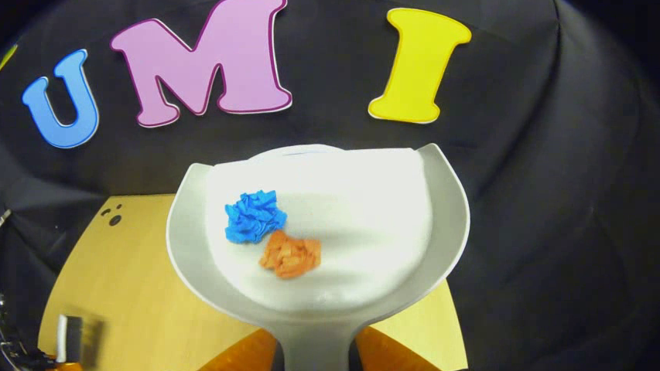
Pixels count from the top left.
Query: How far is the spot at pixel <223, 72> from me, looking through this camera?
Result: ~37 cm
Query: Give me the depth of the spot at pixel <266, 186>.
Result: ~19 cm
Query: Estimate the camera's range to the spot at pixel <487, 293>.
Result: ~61 cm
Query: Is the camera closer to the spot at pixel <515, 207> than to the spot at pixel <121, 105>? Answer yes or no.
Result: No
